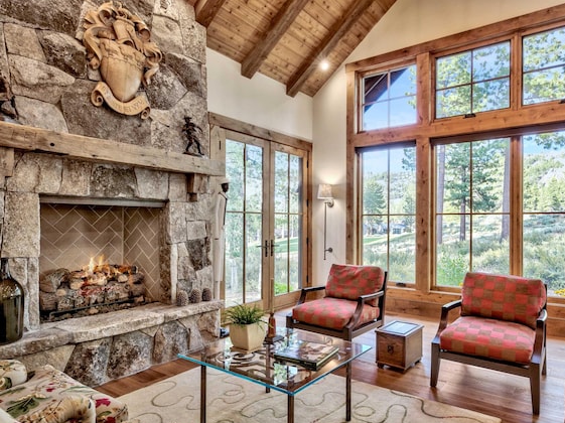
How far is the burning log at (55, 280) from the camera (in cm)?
330.7
